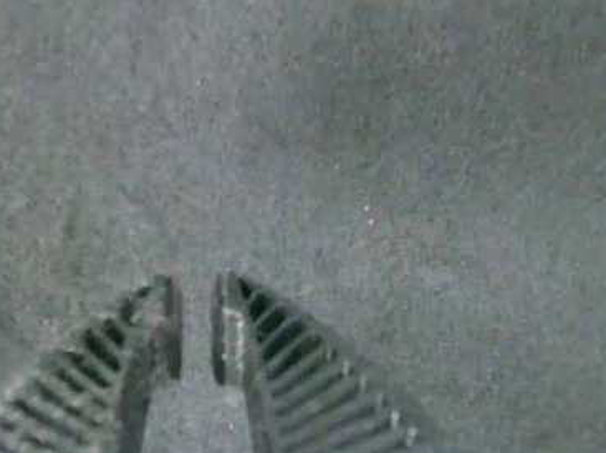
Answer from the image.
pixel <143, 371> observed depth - 0.11 meters
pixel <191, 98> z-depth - 0.16 meters
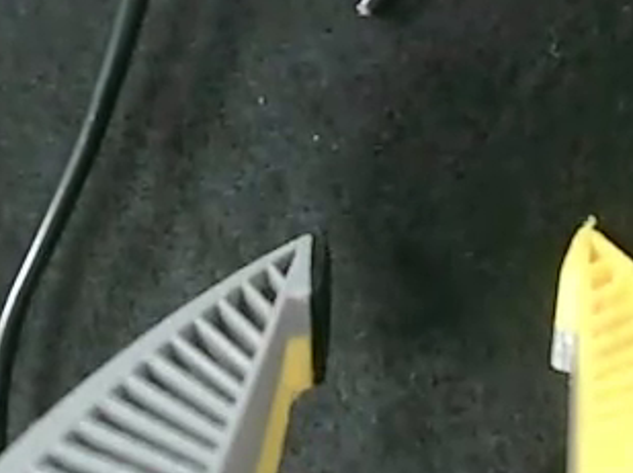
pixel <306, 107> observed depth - 0.13 meters
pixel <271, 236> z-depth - 0.14 meters
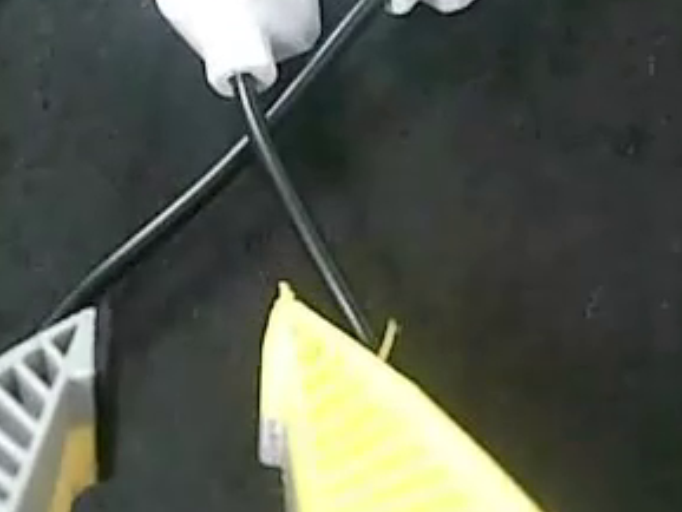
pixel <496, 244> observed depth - 0.17 meters
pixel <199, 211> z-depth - 0.17 meters
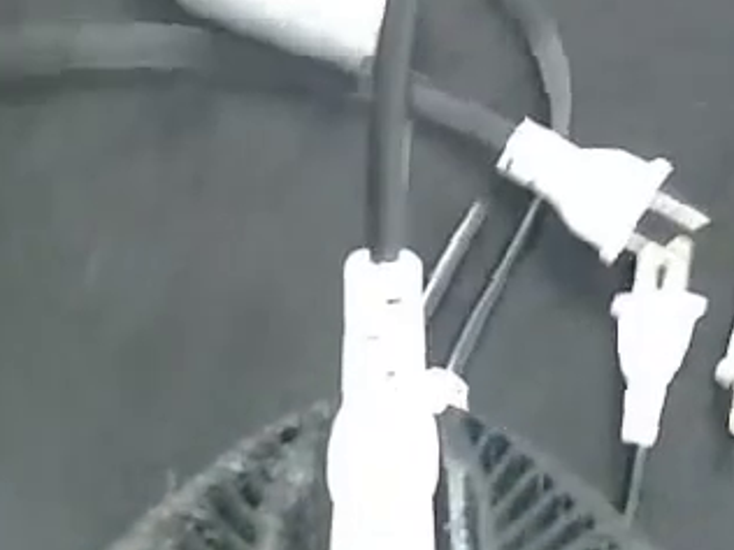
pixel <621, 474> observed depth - 0.27 meters
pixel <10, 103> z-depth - 0.24 meters
